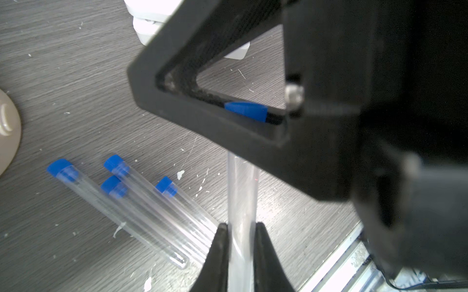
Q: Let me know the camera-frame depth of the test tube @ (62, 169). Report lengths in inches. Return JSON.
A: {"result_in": 6.1}
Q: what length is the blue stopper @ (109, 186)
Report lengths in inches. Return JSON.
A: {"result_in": 0.9}
